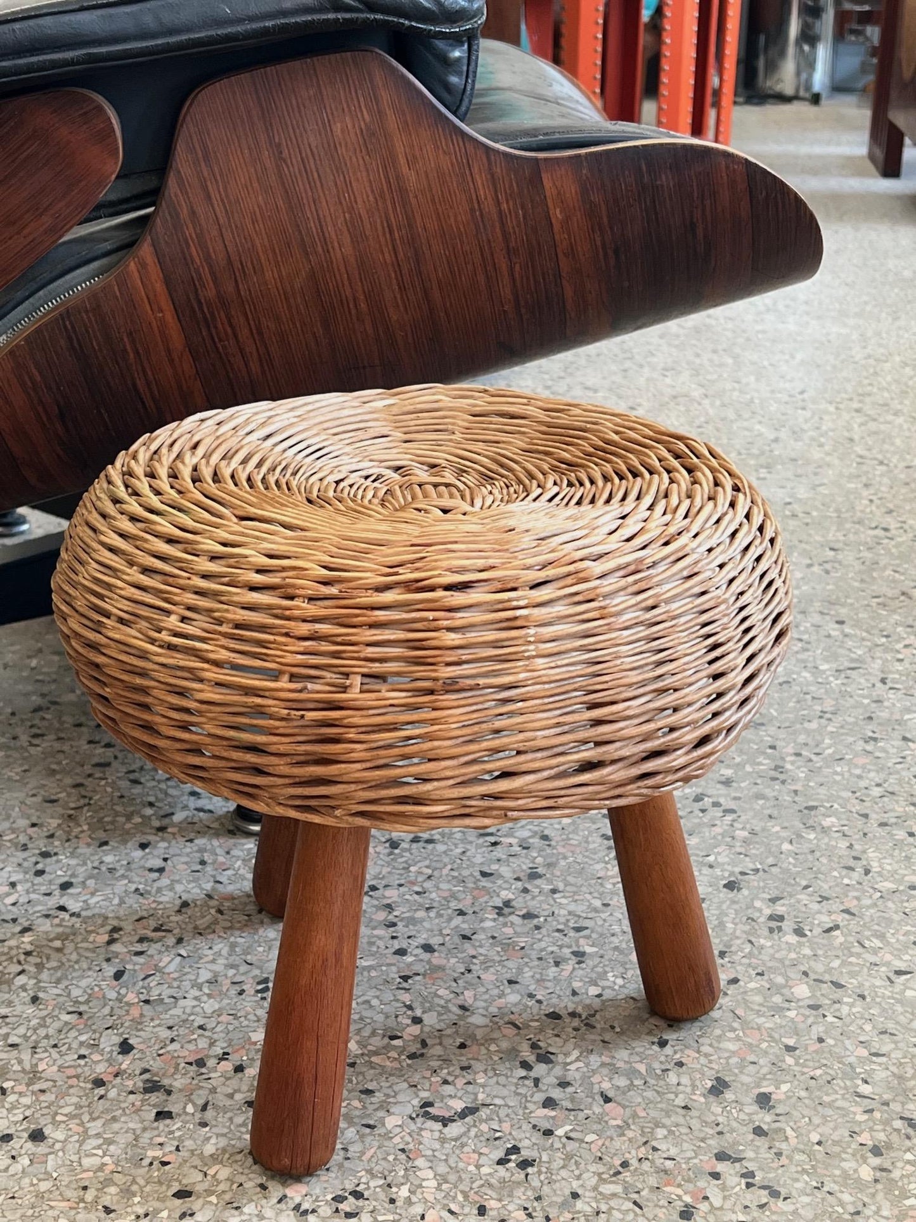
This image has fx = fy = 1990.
Operator: i wonder if the wicker stool @ x=426, y=655 is wider than 20 cm
(A) Yes
(B) No
Robot: A
Operator: How wide is the wooden stool leg @ x=310, y=1004 where the fingers would close on it?
(A) 8.8 cm
(B) 18.1 cm
(C) 4.3 cm
(D) 37.2 cm
Robot: C
Operator: What's the camera's distance to the wicker stool @ x=426, y=655?
(A) 100.2 cm
(B) 62.0 cm
(C) 161.8 cm
Robot: A
